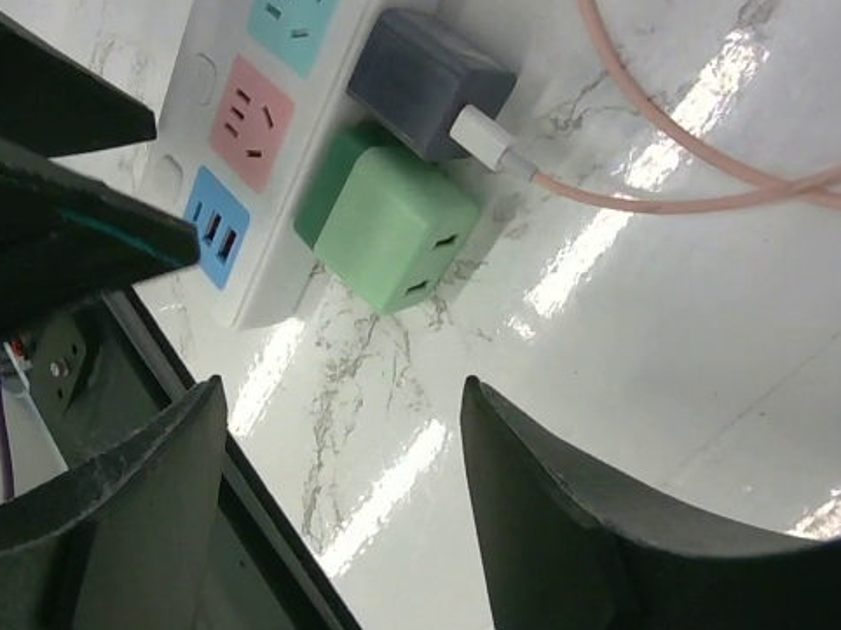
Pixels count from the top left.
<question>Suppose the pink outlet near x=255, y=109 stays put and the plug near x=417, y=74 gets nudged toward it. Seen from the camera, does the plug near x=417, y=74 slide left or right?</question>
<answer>left</answer>
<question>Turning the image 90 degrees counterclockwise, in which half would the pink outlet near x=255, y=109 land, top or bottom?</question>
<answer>bottom</answer>
